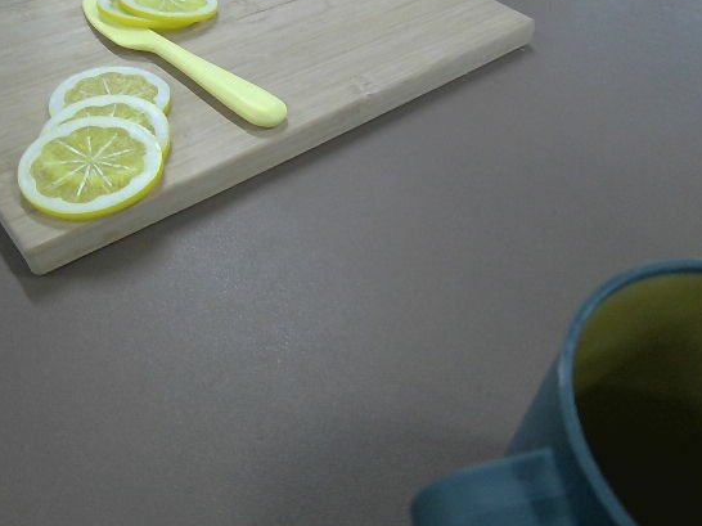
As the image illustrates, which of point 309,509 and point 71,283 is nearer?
point 309,509

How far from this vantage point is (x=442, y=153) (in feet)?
1.026

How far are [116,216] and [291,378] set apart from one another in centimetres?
10.1

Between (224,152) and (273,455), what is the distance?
0.466 feet

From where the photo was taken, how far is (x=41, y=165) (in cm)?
24.9

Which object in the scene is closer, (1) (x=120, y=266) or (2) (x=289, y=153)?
(1) (x=120, y=266)

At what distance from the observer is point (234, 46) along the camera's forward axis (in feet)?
1.105

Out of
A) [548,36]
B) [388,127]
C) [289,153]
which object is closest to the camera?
[289,153]

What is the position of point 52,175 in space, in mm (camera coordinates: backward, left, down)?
(-246, 125, -36)

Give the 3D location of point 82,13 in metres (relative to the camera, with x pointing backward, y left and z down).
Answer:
(-0.352, 0.160, -0.149)

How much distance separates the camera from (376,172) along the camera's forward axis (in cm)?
29.9

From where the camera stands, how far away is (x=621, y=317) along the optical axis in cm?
14.8

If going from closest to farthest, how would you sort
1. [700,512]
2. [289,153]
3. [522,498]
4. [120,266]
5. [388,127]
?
[522,498]
[700,512]
[120,266]
[289,153]
[388,127]

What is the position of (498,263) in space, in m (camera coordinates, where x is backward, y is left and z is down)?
(-0.265, -0.065, 0.000)

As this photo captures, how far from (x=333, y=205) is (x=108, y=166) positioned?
100mm

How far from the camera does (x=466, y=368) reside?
228mm

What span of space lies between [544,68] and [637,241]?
0.486ft

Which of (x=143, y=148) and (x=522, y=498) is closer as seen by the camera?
(x=522, y=498)

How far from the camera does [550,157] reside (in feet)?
1.038

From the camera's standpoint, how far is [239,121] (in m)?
0.291

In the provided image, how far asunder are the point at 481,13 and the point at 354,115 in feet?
0.449

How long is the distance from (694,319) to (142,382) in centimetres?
17.6

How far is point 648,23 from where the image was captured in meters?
0.427
